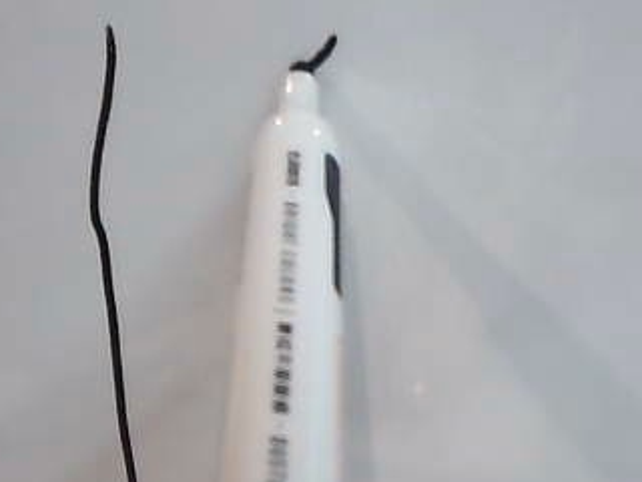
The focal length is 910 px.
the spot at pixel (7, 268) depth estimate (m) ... 0.207
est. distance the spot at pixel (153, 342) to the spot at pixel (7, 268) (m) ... 0.038
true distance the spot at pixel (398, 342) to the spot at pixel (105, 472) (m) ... 0.082
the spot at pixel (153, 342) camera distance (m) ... 0.199
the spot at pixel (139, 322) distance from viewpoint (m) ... 0.199
